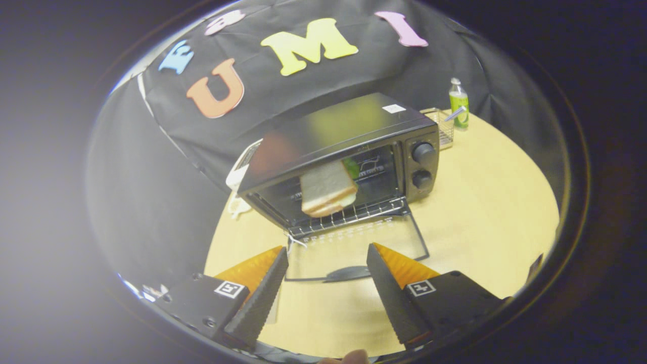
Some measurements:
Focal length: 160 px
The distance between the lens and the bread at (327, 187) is 28.0 centimetres.
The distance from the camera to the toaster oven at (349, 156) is 20.1 centimetres.
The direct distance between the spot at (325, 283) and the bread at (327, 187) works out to 20.6 centimetres.
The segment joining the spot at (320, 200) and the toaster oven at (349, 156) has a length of 10.7 centimetres.
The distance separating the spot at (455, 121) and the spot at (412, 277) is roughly 54.3 centimetres.
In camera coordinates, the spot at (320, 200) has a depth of 27.0 centimetres.
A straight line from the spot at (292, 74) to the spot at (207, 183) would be 85.5 centimetres long.
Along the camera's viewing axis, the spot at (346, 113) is 28.0 centimetres out.
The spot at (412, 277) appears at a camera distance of 7.7 centimetres.
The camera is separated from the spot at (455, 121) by 36.0 centimetres.
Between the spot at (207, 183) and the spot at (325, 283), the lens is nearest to the spot at (325, 283).
